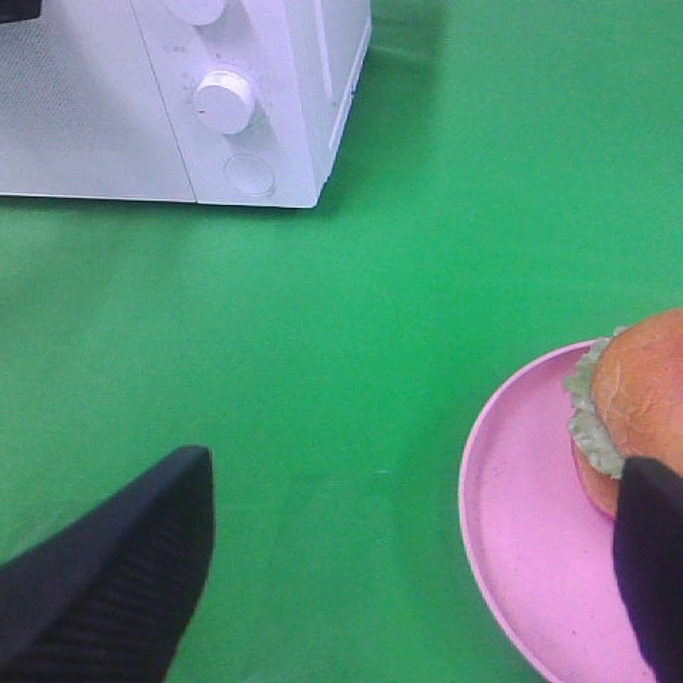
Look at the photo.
How far sideways must you move the gripper to be aligned with the white knob @ 224,96? No need to be exact. Tell me briefly. About 11 cm to the left.
How far sideways must you move the gripper to be aligned with the pink plate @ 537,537? No need to be exact. Tell me briefly. About 6 cm to the right.
How far sideways must you move the gripper to be aligned with the round recessed button @ 252,177? No need to be exact. Tell me briefly. About 11 cm to the left.
